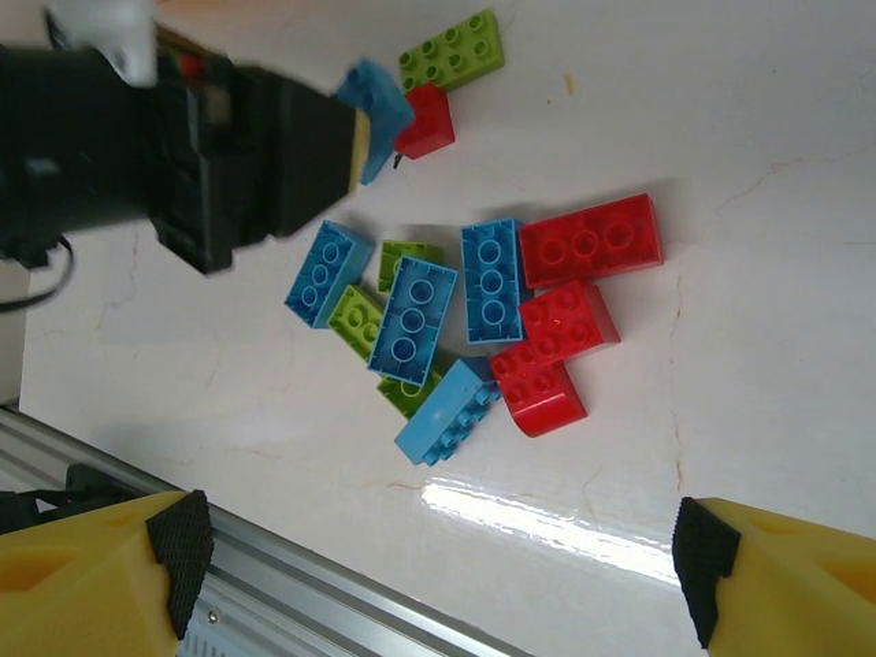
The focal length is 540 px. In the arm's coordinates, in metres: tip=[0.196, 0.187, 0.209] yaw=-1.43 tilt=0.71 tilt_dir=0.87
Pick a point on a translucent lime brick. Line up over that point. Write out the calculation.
Translucent lime brick: at (463, 54)
Going straight down, the gripper lands at: (640, 411)
Offset right in the picture: about -0.094 m
Offset up in the picture: about 0.200 m
Picture right, in the arm's axes = (cos(yaw), sin(yaw)) = (cos(-1.43), sin(-1.43)) = (0.140, -0.990)
Picture up, in the arm's axes = (-sin(yaw), cos(yaw)) = (0.990, 0.140)
Move = offset right * picture right + offset up * picture up = -0.094 * (0.140, -0.990) + 0.200 * (0.990, 0.140) = (0.185, 0.121) m
New position = tip + move = (0.196, 0.187) + (0.185, 0.121) = (0.381, 0.308) m
Length of the move = sqrt(0.185^2 + 0.121^2) = 0.221 m
Lined up to begin with (within 0.02 m)? 0.221 >= 0.02, so no
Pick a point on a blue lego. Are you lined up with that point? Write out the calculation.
Blue lego: at (336, 260)
Going straight down, the gripper lands at: (640, 411)
Offset right in the picture: about -0.177 m
Offset up in the picture: about 0.085 m
Picture right, in the arm's axes = (cos(yaw), sin(yaw)) = (cos(-1.43), sin(-1.43)) = (0.140, -0.990)
Picture up, in the arm's axes = (-sin(yaw), cos(yaw)) = (0.990, 0.140)
Move = offset right * picture right + offset up * picture up = -0.177 * (0.140, -0.990) + 0.085 * (0.990, 0.140) = (0.059, 0.187) m
New position = tip + move = (0.196, 0.187) + (0.059, 0.187) = (0.255, 0.374) m
Length of the move = sqrt(0.059^2 + 0.187^2) = 0.196 m
Lined up (within 0.02 m)? 0.196 >= 0.02, so no
